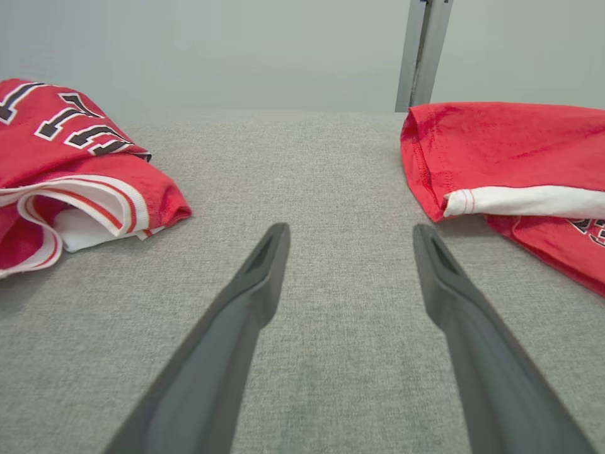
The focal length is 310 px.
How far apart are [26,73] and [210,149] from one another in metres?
0.58

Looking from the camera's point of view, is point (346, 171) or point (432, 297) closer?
point (432, 297)

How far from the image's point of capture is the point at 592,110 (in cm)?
22.0

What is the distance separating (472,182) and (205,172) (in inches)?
8.52

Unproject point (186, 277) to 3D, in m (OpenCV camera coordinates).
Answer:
(-0.067, 0.030, 0.192)

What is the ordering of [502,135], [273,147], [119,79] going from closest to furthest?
1. [502,135]
2. [273,147]
3. [119,79]

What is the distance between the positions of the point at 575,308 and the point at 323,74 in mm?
590

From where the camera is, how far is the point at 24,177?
0.620ft

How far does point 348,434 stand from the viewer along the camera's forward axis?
0.432 ft

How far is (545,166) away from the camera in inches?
7.96

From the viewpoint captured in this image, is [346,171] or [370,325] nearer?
[370,325]

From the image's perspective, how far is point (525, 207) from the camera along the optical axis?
0.585 feet

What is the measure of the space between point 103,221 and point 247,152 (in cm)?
13.8

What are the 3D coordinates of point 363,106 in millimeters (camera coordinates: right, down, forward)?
(133, -263, 652)

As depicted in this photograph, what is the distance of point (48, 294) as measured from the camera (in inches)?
7.48

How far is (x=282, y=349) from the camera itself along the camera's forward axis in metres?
0.16

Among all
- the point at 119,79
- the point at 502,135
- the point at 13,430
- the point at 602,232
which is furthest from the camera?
the point at 119,79

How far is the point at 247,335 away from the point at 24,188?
175mm

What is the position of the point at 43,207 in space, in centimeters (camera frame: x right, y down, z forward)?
(-15.4, -1.2, 19.9)

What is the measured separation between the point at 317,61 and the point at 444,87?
0.28m

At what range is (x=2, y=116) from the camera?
0.685 ft

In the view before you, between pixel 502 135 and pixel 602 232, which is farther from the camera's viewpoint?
pixel 502 135

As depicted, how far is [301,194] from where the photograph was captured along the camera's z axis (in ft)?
0.79
